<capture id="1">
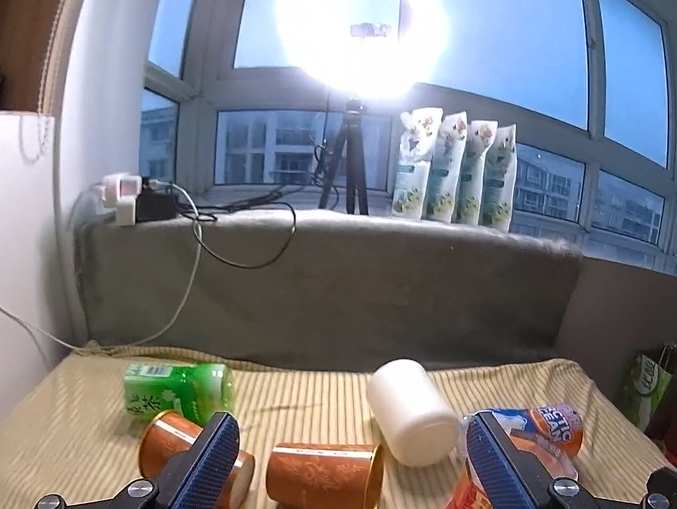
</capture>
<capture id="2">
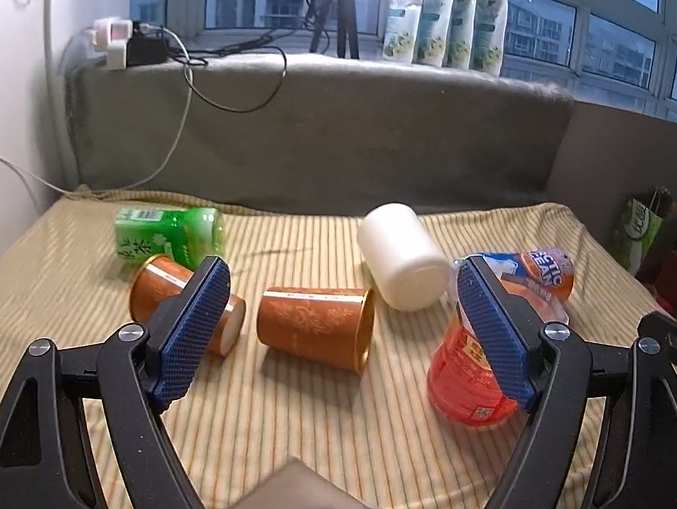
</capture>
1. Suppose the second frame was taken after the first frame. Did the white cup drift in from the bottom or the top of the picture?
The bottom.
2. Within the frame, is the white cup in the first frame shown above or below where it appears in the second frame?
Below.
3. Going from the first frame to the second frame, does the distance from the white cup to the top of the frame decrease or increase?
Decrease.
